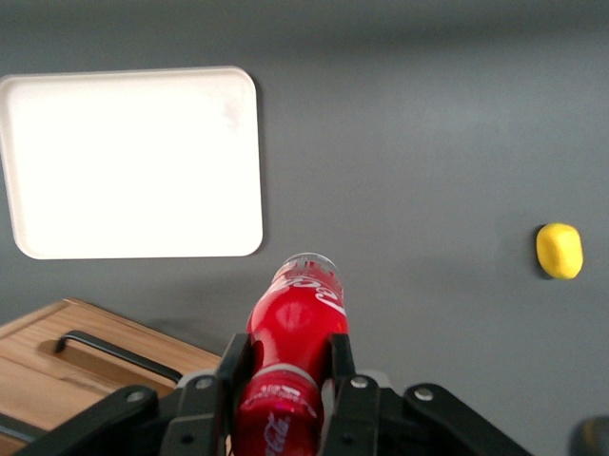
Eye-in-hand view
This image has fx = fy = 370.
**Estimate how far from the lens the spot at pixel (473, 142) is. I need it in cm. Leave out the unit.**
52.6

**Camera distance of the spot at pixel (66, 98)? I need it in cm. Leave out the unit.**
52.6

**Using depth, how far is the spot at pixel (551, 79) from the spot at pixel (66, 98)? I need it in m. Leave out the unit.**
0.693

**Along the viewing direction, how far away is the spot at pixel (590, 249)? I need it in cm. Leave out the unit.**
54.7

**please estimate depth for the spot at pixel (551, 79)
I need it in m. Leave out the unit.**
0.510

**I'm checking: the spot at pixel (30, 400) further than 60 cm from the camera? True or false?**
false

